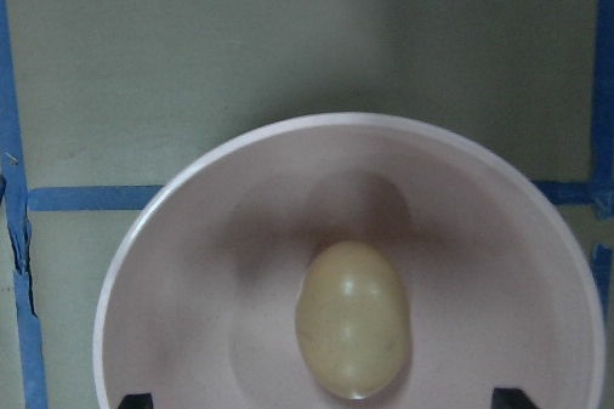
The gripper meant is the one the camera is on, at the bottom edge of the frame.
horizontal and vertical TCP correction for the pink bowl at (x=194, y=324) (inches; use signs: + is right and down): -1.7, -0.2
distance from fingertips to the egg (inches): 1.6
the pink bowl camera range (inches): 8.5
